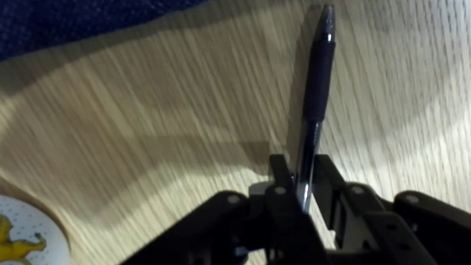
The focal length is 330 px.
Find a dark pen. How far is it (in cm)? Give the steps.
Location: (317, 91)
Endpoints: (303, 106), (325, 109)
Size in the image = sqrt((325 - 303)^2 + (109 - 106)^2) = 22 px
Physical size ≈ 1.1 cm
Distance from the camera = focal length * physical size / size in the image = 330 * 1.1 / 22 = 16.5 cm
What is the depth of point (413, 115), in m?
0.173
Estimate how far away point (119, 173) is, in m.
0.177
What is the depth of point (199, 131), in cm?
17.0
